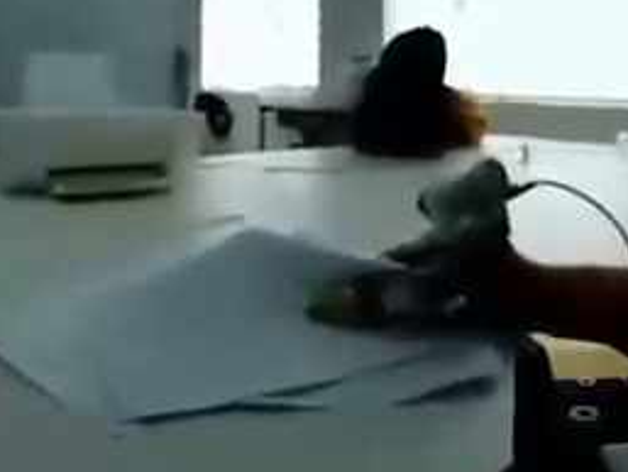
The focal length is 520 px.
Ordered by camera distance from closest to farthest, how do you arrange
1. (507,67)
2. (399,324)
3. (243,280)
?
(399,324) → (243,280) → (507,67)

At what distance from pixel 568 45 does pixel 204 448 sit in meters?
2.58

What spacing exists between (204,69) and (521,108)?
10.958ft

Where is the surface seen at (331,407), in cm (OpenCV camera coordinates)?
(1.5, 11.6, 33.5)

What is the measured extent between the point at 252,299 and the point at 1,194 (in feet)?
1.96

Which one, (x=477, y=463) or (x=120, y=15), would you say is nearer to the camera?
(x=477, y=463)

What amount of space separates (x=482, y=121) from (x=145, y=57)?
45.12 inches

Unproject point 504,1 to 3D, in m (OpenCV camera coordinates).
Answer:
(1.080, -1.187, 2.435)

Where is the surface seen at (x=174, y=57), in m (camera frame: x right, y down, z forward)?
(-0.437, -0.558, 1.504)

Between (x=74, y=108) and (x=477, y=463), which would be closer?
(x=477, y=463)

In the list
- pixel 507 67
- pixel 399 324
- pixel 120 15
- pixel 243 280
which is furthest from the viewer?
pixel 507 67

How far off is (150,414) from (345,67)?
332.4 cm

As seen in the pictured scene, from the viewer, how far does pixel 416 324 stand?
0.46 m

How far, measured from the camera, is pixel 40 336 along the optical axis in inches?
14.86

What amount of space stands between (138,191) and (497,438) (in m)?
0.80

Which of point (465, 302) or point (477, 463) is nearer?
point (477, 463)

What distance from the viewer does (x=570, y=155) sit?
158.7cm

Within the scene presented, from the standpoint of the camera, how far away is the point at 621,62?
2039 mm

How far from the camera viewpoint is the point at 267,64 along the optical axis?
405.6cm

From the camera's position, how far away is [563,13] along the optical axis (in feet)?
7.24

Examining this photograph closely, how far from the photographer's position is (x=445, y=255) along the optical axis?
0.45 metres

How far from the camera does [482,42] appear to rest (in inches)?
102.41

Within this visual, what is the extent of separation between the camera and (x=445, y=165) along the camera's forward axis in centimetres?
138.4
